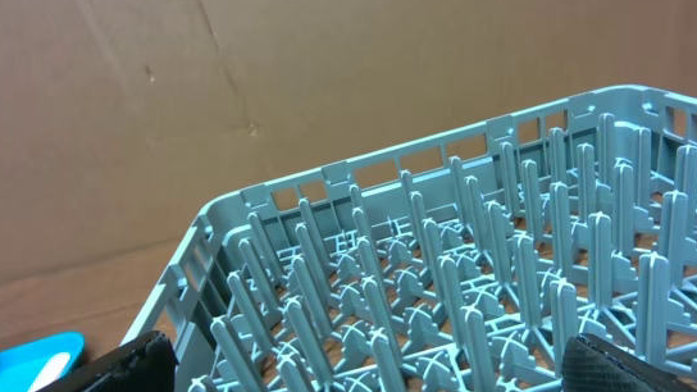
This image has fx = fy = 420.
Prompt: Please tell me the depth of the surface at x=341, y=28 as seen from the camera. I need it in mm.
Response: approx. 537 mm

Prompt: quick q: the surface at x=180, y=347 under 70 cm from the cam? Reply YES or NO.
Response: YES

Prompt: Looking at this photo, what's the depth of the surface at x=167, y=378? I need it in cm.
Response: approx. 9.4 cm

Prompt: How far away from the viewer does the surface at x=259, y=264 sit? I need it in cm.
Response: approx. 40.1 cm

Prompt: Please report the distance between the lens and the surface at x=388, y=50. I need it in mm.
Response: approx. 548 mm

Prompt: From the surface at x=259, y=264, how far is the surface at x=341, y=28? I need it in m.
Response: approx. 0.321 m

